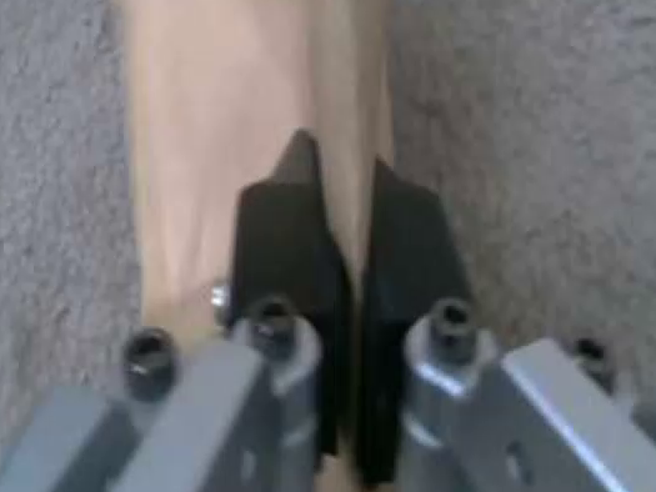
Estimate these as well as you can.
**Question:** Tell me the distance from the camera to pixel 535,114. (Unit: centimetres)
**Answer:** 16.4 cm

**Question:** What's the 3D distance pixel 564,94 to pixel 354,367, in centimetres?
**Answer:** 9.4 cm

**Question:** What's the z-distance of pixel 490,482 from the camera, in centimetres?
**Answer:** 9.0 cm

**Question:** Estimate, in the real 3D scene, the distance from pixel 357,115 to pixel 411,390. (Unit: centimetres)
**Answer:** 3.8 cm

**Question:** Compare the depth of pixel 194,470 and pixel 354,367; which is closer to the camera?
**Answer:** pixel 194,470

**Question:** I'm checking: pixel 564,94 further than 29 cm from the camera?
**Answer:** no

